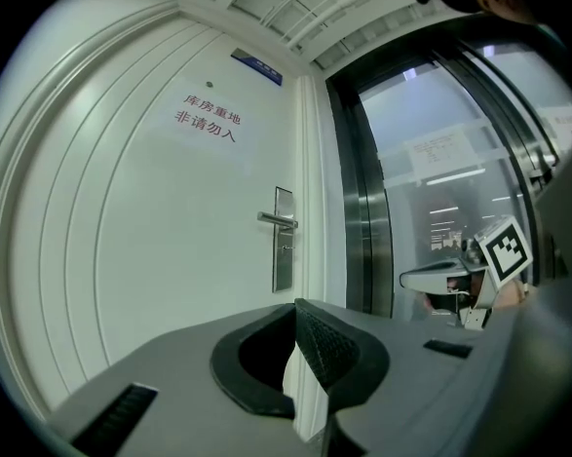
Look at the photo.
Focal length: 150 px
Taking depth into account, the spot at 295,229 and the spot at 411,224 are 0.570 metres apart.
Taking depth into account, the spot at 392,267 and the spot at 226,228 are 0.733 metres apart.
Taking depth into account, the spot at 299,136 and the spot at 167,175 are 0.535 metres apart.
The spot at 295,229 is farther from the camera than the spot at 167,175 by 0.220 metres.
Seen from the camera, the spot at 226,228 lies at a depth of 0.359 metres.
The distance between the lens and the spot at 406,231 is 0.582 metres.
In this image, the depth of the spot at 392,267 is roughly 0.601 metres.
